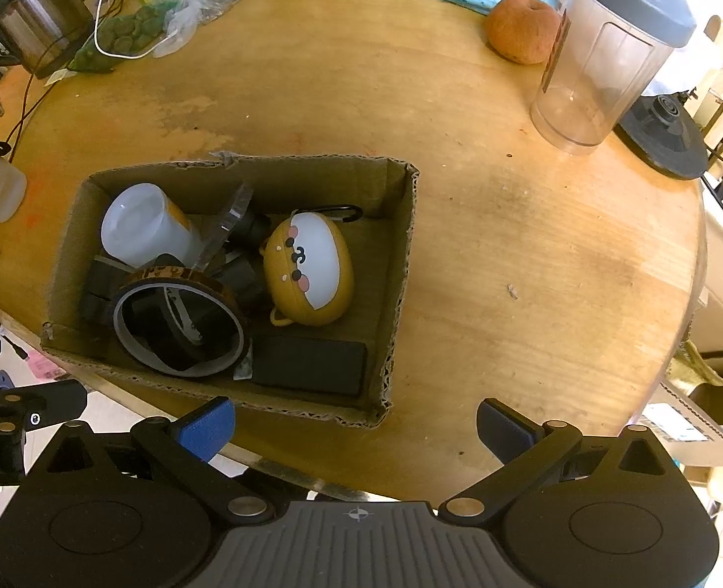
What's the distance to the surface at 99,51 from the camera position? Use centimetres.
around 33 centimetres
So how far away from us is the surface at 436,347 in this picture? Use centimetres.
around 24 centimetres
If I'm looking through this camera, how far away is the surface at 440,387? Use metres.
around 0.23 metres
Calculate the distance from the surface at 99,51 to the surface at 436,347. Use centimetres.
around 55 centimetres
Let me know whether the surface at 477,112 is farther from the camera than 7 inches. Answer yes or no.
yes
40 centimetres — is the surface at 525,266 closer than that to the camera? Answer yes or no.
yes
